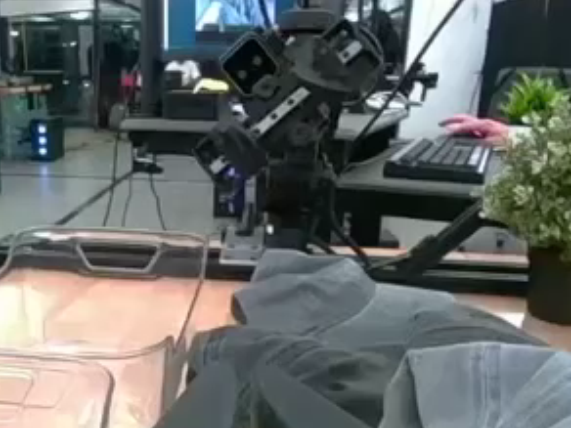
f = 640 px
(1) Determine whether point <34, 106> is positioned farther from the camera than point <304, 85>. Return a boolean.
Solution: true
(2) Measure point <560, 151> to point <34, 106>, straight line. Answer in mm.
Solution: 5386 mm
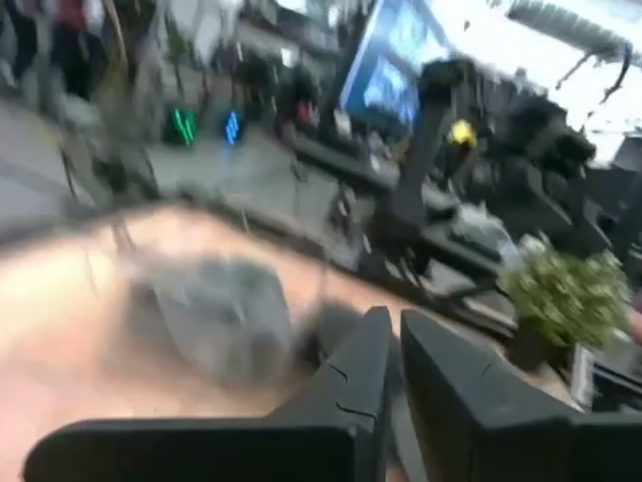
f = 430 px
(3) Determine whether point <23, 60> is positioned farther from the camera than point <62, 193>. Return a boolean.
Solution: true
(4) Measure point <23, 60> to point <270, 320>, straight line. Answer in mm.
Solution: 5025 mm
